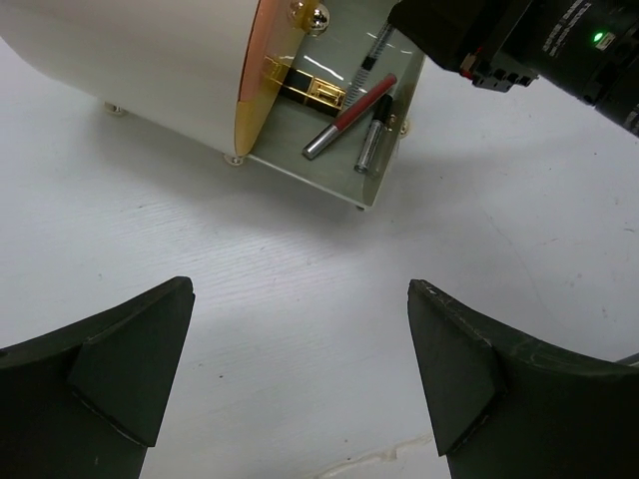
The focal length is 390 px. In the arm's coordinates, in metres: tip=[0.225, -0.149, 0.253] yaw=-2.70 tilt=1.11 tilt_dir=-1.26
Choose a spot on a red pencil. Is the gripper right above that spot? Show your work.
Red pencil: pixel (351, 117)
Spot straight below the gripper: (248, 311)
Gap right in the image: about 0.093 m
Gap up in the image: about 0.192 m
Image right, in the arm's axes = (cos(yaw), sin(yaw)) = (cos(-2.70), sin(-2.70)) = (-0.904, -0.427)
Image up, in the arm's axes = (-sin(yaw), cos(yaw)) = (0.427, -0.904)
Move = gap right * image right + gap up * image up = 0.093 * (-0.904, -0.427) + 0.192 * (0.427, -0.904) = (-0.002, -0.213) m
New position = tip + move = (0.225, -0.149) + (-0.002, -0.213) = (0.223, -0.362) m
Length of the move = sqrt((-0.002)^2 + (-0.213)^2) = 0.213 m
Lined up (within 0.02 m)? 0.213 >= 0.02, so no
